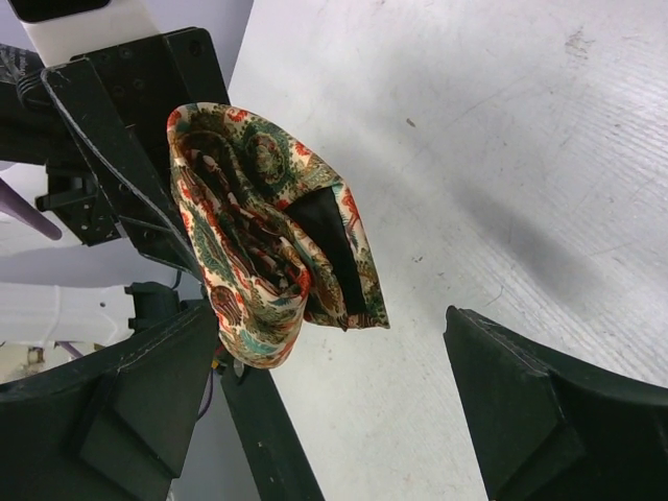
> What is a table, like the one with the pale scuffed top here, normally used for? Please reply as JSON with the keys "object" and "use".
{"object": "table", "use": "holding things up on a flat surface for work or meals"}
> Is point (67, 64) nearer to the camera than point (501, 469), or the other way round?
Point (501, 469) is closer.
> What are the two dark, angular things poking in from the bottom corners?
They are the fingers of the gripper that the camera is mounted on.
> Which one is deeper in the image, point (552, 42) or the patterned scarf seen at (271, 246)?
Point (552, 42) is more distant.
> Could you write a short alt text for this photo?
A crumpled piece of patterned fabric hangs above a scuffed pale surface, with dark gripper fingers at the bottom of the view.
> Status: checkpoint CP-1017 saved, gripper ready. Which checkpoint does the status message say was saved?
Checkpoint CP-1017
